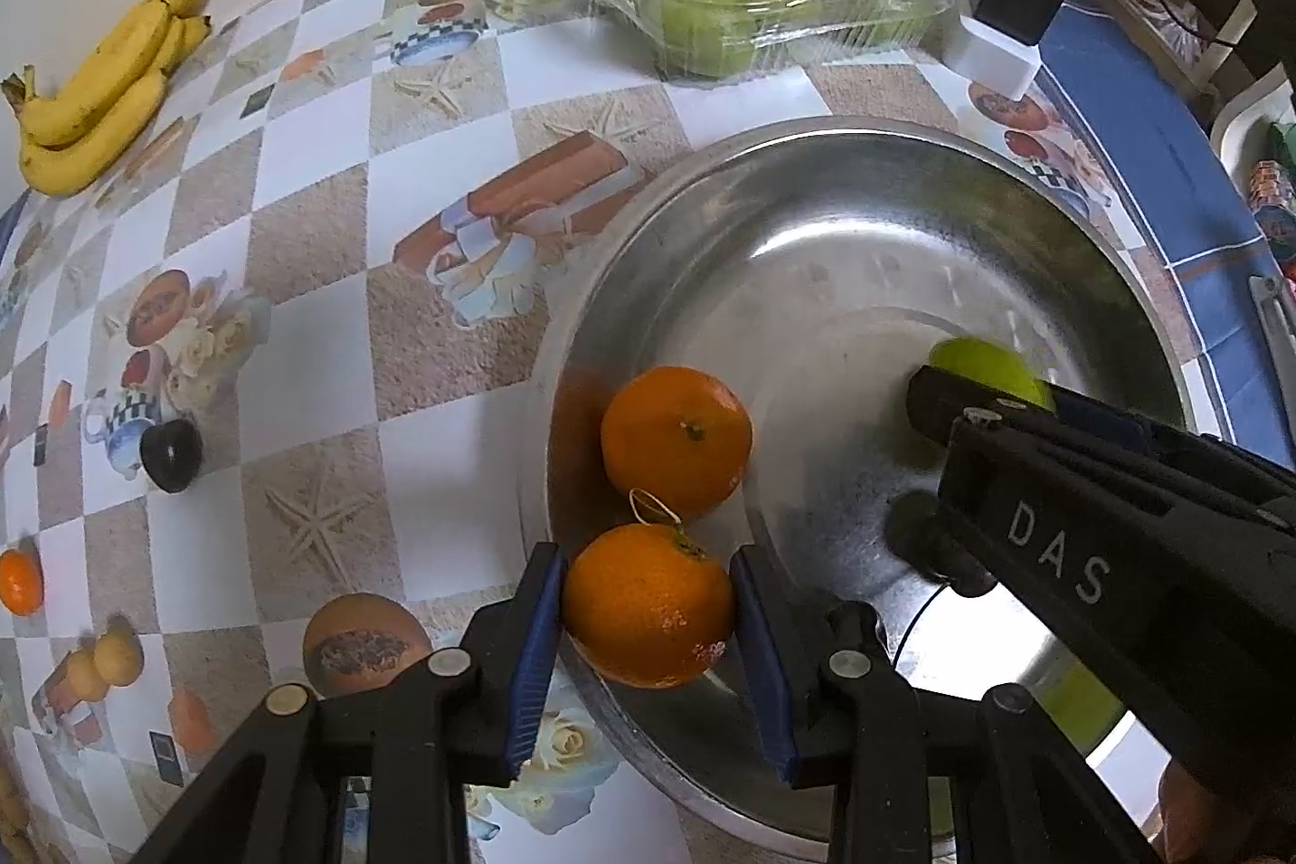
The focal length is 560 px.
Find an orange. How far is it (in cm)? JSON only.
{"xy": [675, 430], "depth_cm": 13.5}
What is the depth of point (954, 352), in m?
0.150
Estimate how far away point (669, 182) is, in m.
0.155
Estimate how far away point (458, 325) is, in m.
0.181
